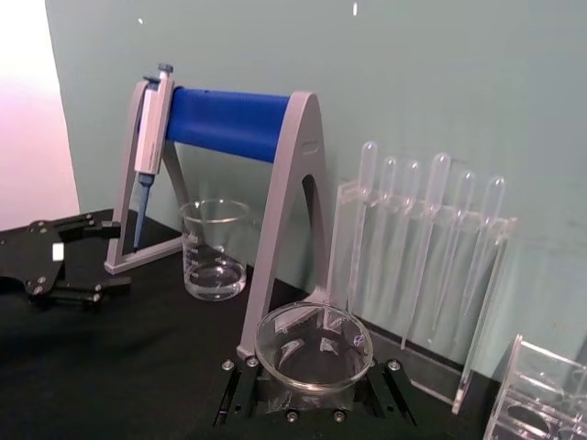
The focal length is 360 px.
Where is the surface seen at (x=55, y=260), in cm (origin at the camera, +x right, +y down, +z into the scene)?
(-20.1, 3.5, 30.5)

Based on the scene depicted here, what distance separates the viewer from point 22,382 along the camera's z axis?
0.340 meters

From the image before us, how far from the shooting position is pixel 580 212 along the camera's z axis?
29.7 centimetres

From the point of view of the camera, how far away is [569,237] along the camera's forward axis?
1.004 feet

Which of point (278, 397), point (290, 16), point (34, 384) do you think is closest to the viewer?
point (278, 397)

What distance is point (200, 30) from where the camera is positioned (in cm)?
53.3

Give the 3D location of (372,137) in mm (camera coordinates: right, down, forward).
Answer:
(90, -92, 399)

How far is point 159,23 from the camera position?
0.590 meters

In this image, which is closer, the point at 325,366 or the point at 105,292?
the point at 325,366

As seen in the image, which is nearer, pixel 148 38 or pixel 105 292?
pixel 105 292

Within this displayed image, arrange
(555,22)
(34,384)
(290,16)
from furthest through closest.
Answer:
(290,16), (34,384), (555,22)

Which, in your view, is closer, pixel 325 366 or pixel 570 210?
pixel 325 366

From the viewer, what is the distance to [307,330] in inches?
6.24

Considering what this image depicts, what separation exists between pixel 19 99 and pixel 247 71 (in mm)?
683

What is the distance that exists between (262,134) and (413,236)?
0.194 meters

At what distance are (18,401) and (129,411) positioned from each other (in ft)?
0.334

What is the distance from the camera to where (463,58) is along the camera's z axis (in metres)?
0.323

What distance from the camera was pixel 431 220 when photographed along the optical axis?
0.317 metres

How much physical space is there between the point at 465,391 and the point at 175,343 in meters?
0.306

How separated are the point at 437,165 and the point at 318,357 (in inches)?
8.20

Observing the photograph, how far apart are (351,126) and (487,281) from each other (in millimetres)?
219

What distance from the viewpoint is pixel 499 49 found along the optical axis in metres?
0.304

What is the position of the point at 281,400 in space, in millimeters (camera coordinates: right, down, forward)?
(-4, 66, 131)
